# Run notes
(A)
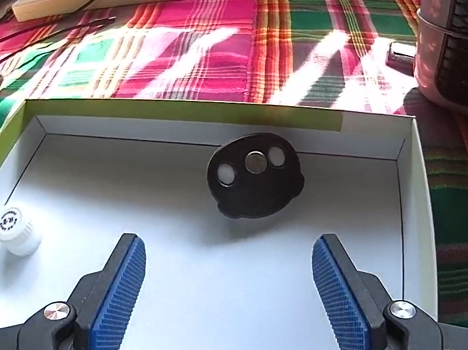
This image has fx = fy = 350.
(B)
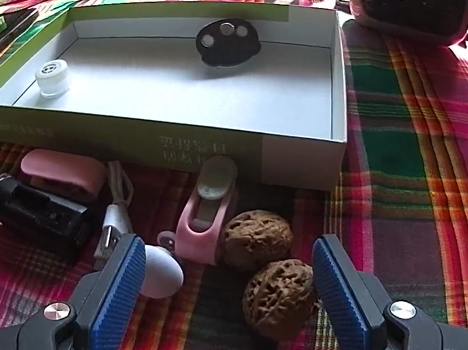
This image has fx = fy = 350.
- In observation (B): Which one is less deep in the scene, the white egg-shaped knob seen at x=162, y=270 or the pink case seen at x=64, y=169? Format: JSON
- {"estimate": "white egg-shaped knob"}
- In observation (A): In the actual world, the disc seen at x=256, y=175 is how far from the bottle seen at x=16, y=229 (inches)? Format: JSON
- {"estimate_in": 5.2}
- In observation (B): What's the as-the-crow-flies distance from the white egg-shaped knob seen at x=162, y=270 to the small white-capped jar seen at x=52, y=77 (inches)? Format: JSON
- {"estimate_in": 7.0}
